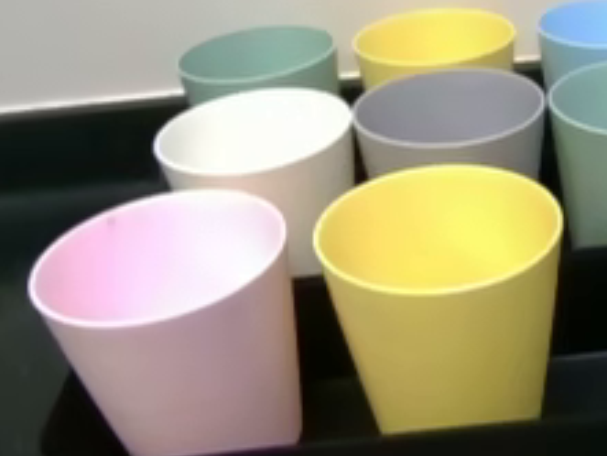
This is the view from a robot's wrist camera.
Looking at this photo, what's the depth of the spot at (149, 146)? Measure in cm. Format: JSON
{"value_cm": 53.1}
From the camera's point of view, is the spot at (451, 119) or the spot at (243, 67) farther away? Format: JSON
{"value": "spot at (243, 67)"}
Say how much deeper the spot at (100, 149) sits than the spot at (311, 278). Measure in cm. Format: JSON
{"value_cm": 21.1}
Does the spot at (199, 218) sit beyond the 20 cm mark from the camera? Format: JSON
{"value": true}
